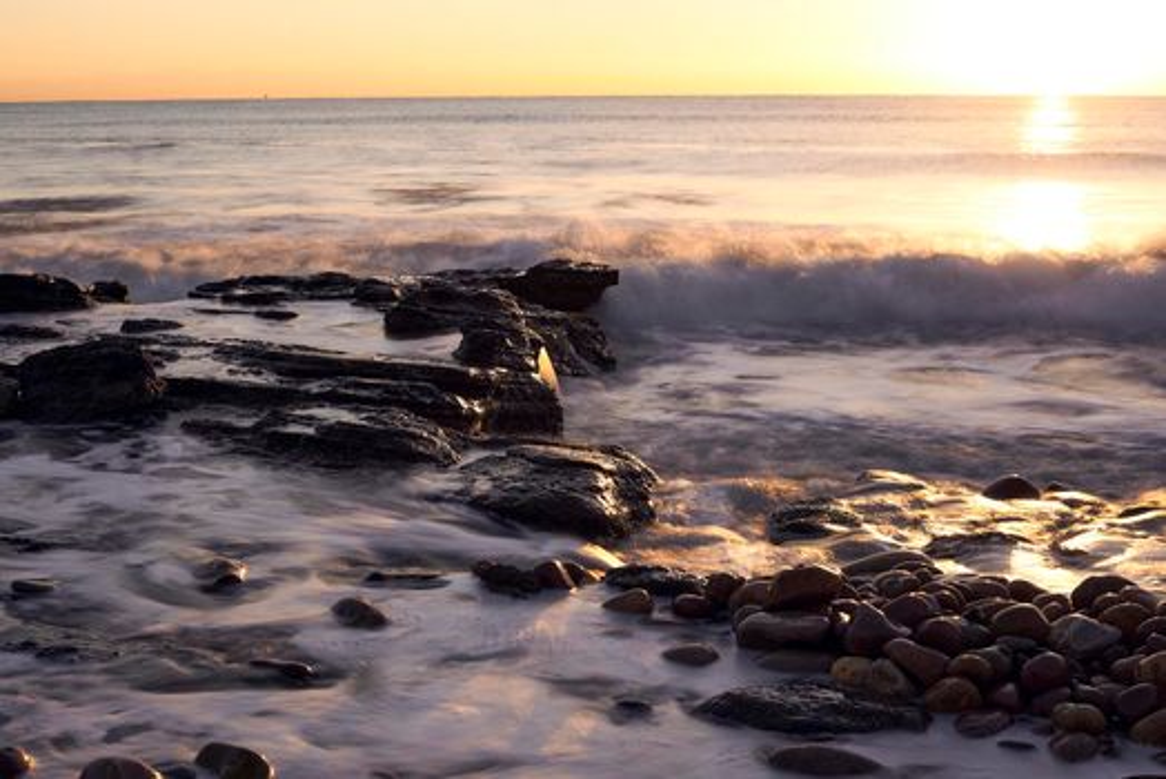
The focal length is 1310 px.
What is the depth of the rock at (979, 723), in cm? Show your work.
Edges: (954, 727), (1012, 720)
Actual size ≈ 15.5 cm
Size in the image = √((1012 - 954)² + (727 - 720)²) = 58 px
Distance = focal length · actual size / size in the image = 1310 · 15.5 / 58 = 350.1 cm
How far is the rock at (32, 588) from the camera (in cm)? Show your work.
Edges: (9, 588), (55, 588)
Actual size ≈ 14.6 cm
Size in the image = 55 - 9 = 46 px
Distance = focal length · actual size / size in the image = 1310 · 14.6 / 46 = 415.8 cm
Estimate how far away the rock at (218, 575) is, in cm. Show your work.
Edges: (198, 580), (247, 567)
Actual size ≈ 17.4 cm
Size in the image = √((247 - 198)² + (580 - 567)²) = 51 px
Distance = focal length · actual size / size in the image = 1310 · 17.4 / 51 = 446.9 cm
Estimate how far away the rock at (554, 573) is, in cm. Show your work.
Edges: (534, 576), (570, 576)
Actual size ≈ 12.9 cm
Size in the image = 570 - 534 = 36 px
Distance = focal length · actual size / size in the image = 1310 · 12.9 / 36 = 469.4 cm
